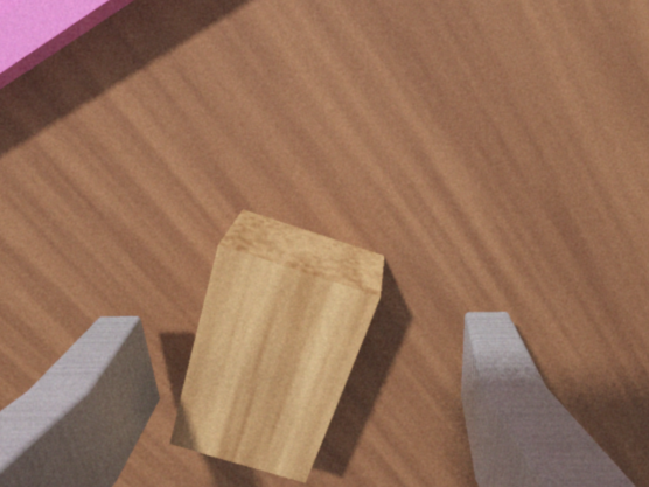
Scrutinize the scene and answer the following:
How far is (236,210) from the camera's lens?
0.374 feet

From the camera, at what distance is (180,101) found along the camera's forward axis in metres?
0.106

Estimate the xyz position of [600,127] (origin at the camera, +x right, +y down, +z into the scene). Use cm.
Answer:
(4.9, -2.1, 9.7)

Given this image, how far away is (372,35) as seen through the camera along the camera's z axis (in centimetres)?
9.6

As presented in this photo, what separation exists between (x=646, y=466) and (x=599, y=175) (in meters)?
0.075

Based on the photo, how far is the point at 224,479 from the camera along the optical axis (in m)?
0.147

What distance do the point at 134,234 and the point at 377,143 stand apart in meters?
0.053

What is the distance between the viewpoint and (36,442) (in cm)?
8.5

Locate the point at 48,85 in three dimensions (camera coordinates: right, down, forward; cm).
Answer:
(-5.0, -2.9, 10.8)

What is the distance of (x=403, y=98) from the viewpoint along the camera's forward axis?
0.100 metres

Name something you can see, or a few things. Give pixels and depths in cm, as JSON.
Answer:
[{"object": "block", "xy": [274, 345], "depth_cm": 10.7}]

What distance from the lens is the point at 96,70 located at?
10.6 centimetres

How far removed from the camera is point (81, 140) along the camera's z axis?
0.112 metres
